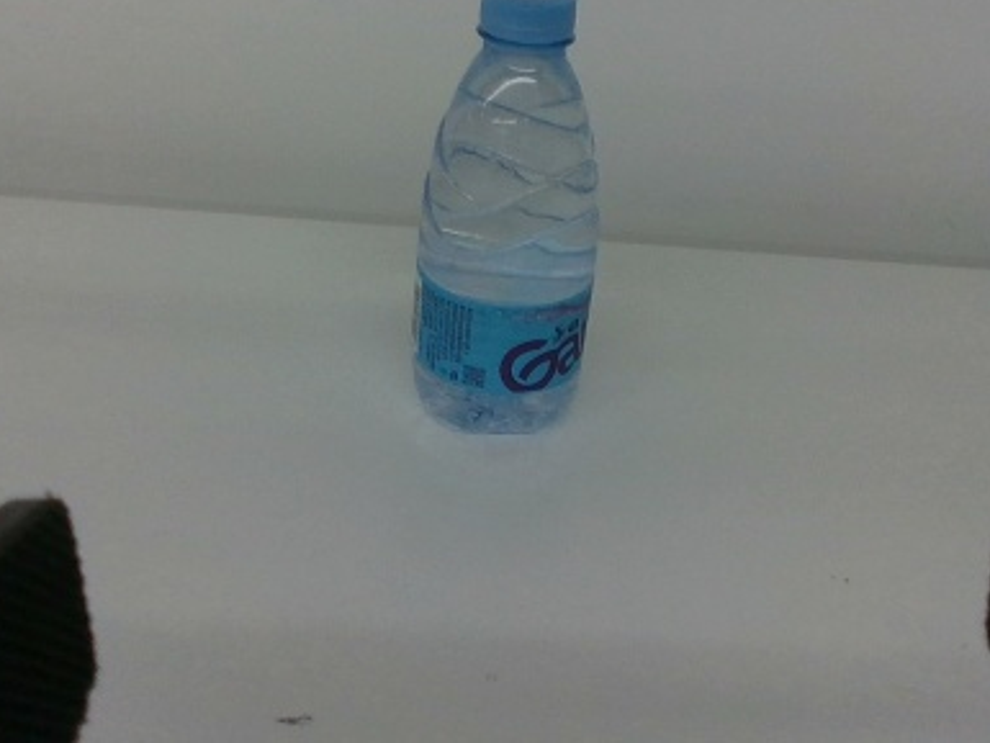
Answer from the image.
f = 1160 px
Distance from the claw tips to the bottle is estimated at 10.8 in.
